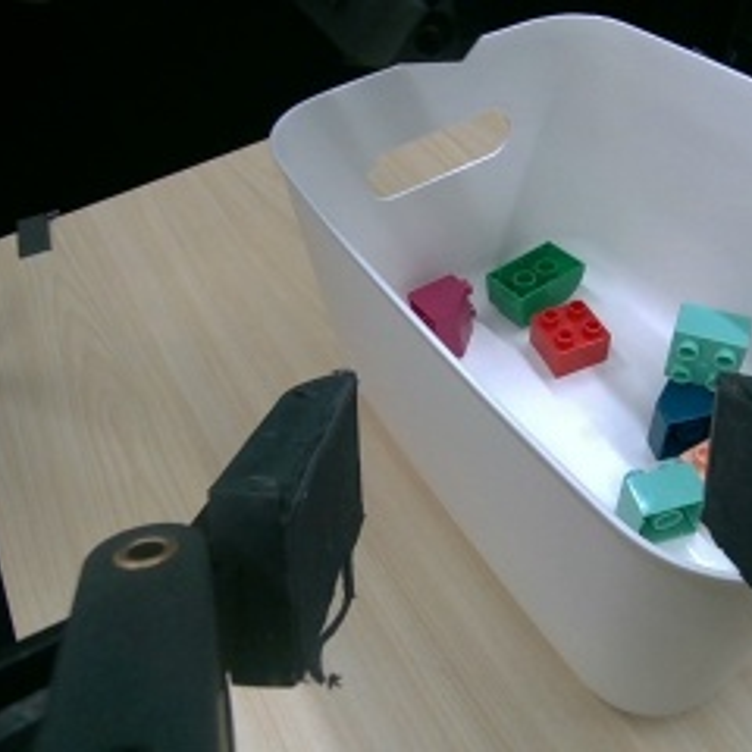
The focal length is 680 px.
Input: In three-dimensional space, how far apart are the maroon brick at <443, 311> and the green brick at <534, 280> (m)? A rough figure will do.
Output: 0.06 metres
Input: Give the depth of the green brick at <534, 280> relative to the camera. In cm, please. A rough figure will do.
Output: 38 centimetres
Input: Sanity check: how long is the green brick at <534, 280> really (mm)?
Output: 54 millimetres
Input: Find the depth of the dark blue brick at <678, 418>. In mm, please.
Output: 306 millimetres
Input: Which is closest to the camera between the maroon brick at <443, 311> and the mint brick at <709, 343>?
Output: the mint brick
